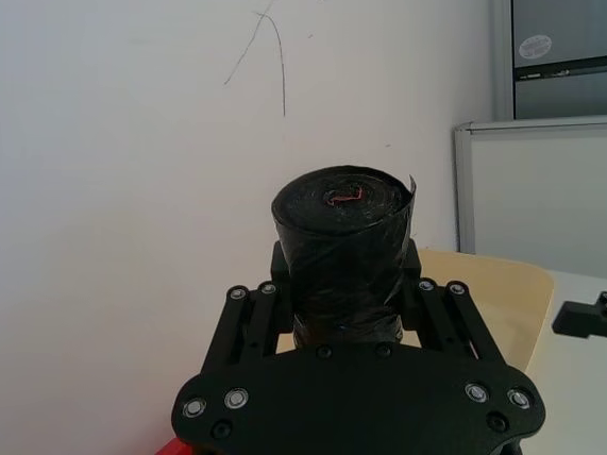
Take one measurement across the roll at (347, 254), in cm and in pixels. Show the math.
Physical size ≈ 4.4 cm
Edge pixels: (285, 257), (405, 252)
Size in pixels = √((405 - 285)² + (257 - 252)²) = 120 px
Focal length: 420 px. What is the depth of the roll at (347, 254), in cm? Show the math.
Distance = focal length · physical size / size in pixels = 420 · 4.4 / 120 = 15.4 cm
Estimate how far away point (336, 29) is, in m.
0.497
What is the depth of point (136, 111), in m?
0.316
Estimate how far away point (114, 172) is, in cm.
30.9
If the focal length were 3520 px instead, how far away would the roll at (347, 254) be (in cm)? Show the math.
Distance = focal length · physical size / size in pixels = 3520 · 4.4 / 120 = 129.1 cm
